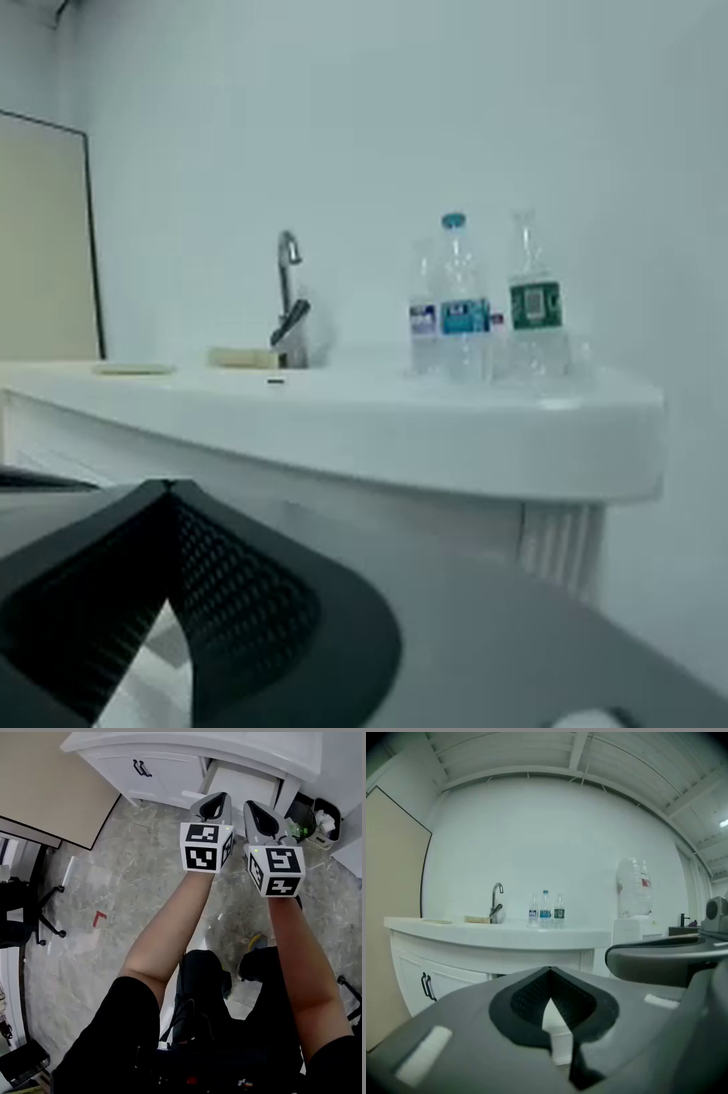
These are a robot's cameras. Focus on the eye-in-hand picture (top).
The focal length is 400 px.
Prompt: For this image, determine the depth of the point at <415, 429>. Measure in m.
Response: Looks like 0.246 metres.

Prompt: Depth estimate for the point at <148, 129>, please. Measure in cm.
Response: About 105.9 centimetres.

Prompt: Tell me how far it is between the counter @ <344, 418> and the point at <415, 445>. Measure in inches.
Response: Around 1.9 inches.

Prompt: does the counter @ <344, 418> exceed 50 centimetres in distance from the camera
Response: No

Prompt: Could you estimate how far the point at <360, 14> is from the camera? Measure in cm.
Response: Maybe 72.6 centimetres.

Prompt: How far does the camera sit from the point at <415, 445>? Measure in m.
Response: Around 0.247 metres.

